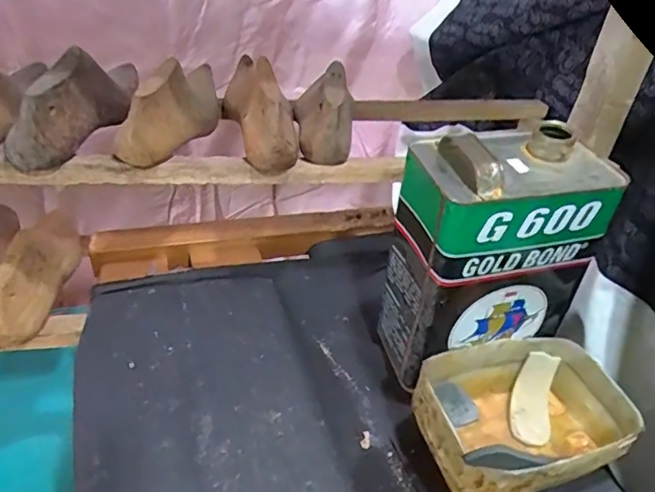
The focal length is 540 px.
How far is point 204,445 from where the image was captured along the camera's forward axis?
48.7 cm

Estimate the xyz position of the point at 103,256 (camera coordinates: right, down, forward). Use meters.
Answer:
(-0.281, 0.013, 0.680)

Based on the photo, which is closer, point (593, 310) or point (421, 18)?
point (593, 310)

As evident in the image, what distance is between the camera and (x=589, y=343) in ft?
2.491

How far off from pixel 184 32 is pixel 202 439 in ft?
2.427

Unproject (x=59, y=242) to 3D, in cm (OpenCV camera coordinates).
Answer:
(-32.3, -0.5, 65.5)

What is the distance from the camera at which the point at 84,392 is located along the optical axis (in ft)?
1.659

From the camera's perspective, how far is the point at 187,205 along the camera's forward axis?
1.124 metres

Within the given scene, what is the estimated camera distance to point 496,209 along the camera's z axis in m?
0.425

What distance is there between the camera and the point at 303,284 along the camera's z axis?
682mm

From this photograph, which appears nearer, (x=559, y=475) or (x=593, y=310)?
(x=559, y=475)

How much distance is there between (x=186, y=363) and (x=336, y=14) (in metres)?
0.782

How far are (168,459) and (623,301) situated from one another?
23.89 inches

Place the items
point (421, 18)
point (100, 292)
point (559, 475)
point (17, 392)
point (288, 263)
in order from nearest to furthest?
point (559, 475), point (100, 292), point (288, 263), point (17, 392), point (421, 18)

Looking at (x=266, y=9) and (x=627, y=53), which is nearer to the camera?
(x=627, y=53)

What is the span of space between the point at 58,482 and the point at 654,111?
87.8cm

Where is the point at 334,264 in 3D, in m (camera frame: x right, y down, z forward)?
(0.009, 0.024, 0.711)

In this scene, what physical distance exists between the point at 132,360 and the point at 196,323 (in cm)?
8.1

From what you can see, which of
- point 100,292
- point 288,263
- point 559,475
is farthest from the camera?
point 288,263

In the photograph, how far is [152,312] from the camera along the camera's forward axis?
61.3cm

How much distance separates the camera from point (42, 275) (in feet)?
2.049

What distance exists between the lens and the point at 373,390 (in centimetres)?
59.8

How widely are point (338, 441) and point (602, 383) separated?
25.3cm
